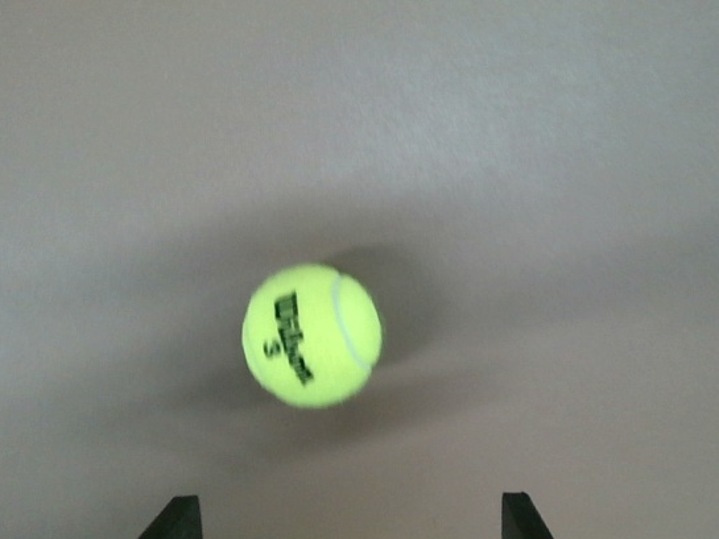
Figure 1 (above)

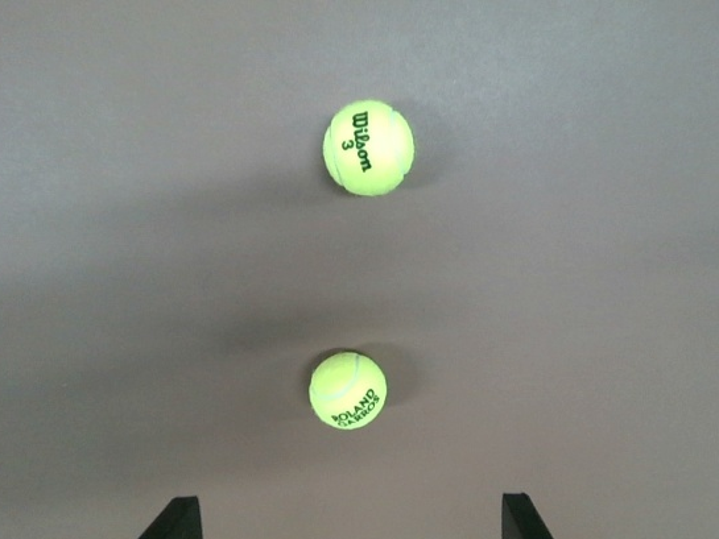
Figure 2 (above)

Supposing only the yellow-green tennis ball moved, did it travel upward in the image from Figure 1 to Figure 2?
yes
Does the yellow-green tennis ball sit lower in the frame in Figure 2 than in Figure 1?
no
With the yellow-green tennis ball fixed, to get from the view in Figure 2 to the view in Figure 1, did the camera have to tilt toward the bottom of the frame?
no
